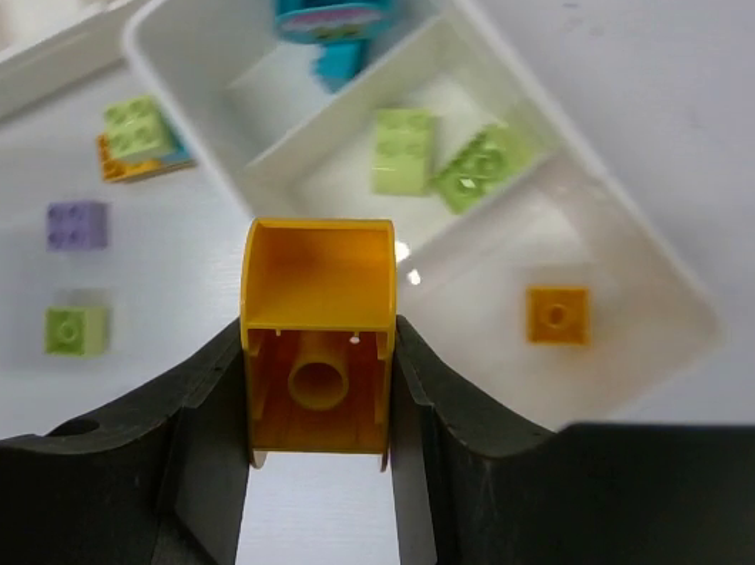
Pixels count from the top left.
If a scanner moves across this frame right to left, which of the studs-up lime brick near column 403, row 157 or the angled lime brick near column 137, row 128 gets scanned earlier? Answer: The studs-up lime brick.
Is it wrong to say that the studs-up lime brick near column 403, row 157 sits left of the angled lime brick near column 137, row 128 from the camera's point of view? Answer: Yes.
